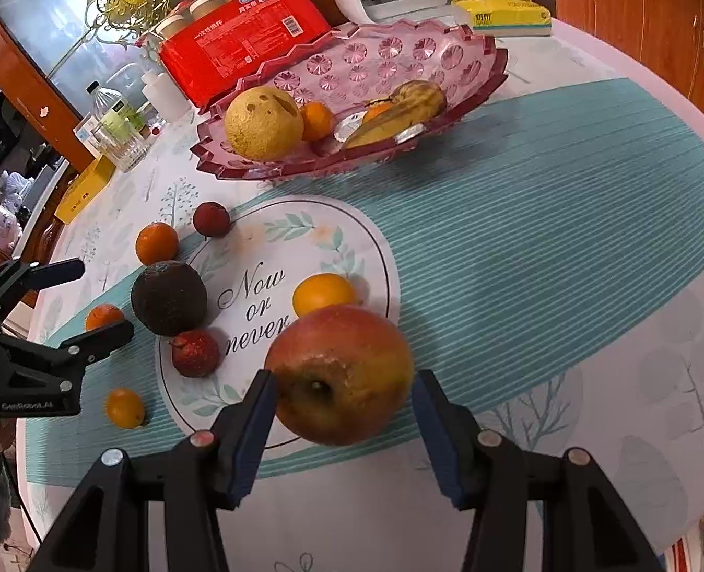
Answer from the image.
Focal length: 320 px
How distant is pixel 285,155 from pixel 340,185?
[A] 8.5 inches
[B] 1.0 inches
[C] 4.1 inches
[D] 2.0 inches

D

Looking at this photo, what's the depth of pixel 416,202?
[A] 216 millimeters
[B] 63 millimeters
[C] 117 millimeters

A

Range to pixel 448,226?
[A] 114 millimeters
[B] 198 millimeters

B

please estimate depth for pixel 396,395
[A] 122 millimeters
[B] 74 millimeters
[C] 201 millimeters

A

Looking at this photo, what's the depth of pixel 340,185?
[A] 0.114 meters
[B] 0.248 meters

B

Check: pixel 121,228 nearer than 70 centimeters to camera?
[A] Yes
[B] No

A

